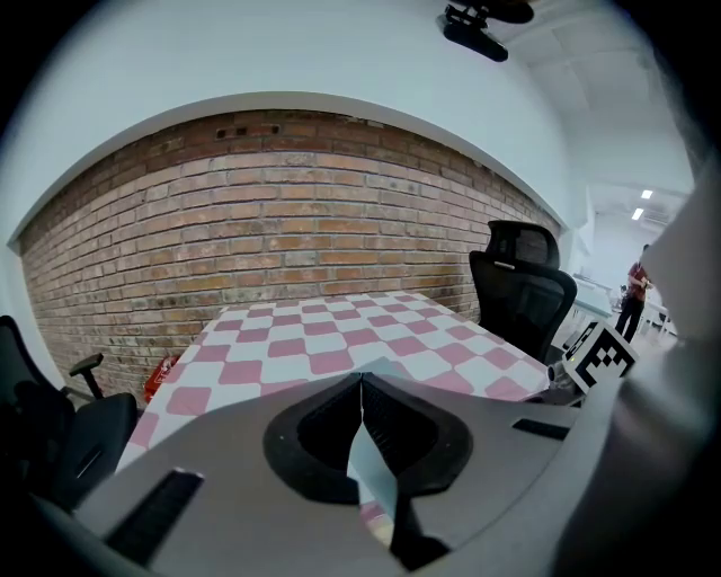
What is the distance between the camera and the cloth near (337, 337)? The depth is 40.6 centimetres.
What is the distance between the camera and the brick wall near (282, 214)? The depth is 51.6 centimetres.
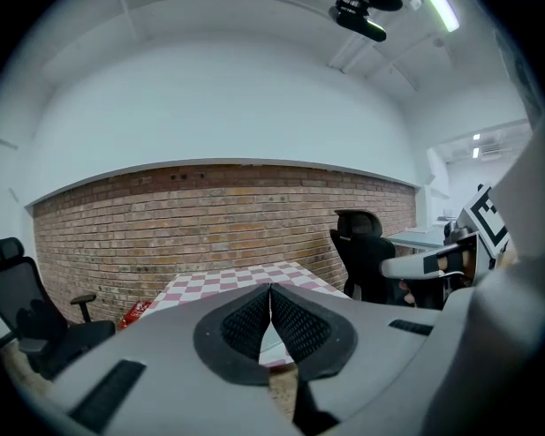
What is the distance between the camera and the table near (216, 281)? The depth is 65.2 centimetres.
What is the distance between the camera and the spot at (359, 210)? The depth is 62.8 centimetres.
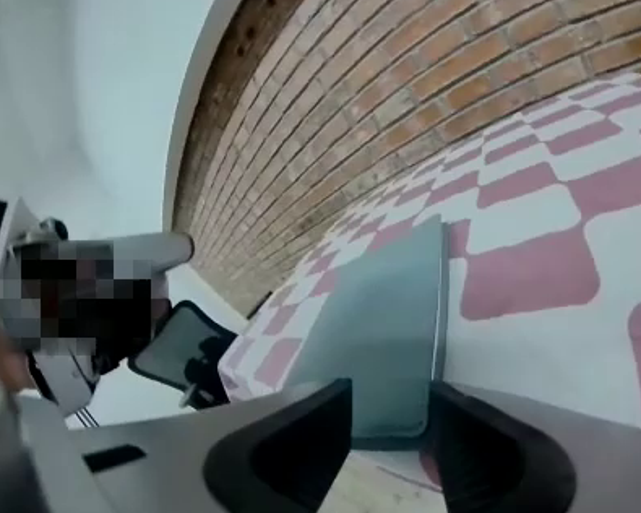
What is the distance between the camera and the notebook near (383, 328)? The depth is 15.1 centimetres.
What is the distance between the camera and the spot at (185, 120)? The depth is 91.5 centimetres.
